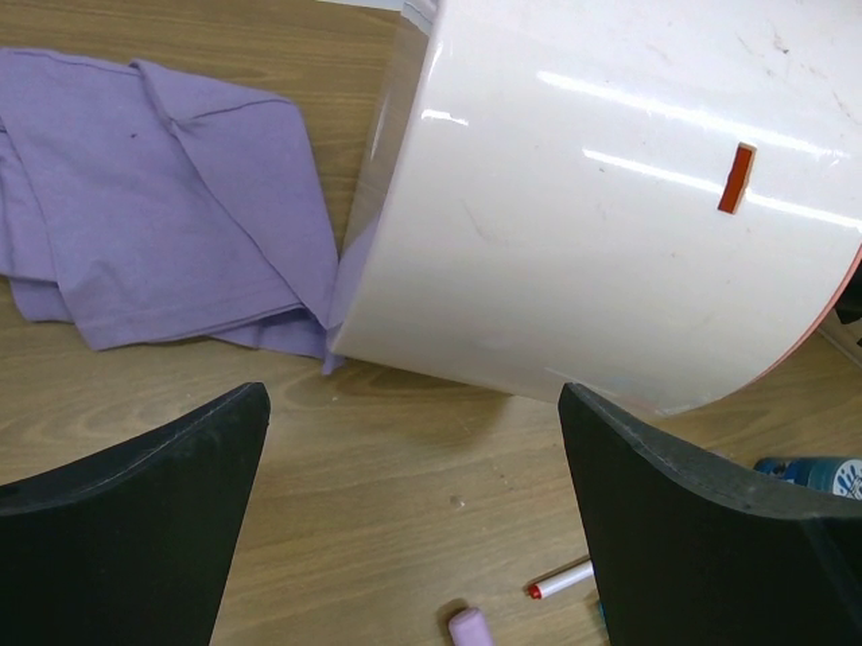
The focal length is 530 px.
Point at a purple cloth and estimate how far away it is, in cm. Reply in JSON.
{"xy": [163, 209], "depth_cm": 31.2}
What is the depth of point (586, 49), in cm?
15.8
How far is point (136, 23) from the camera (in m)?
0.368
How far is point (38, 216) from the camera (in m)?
0.293
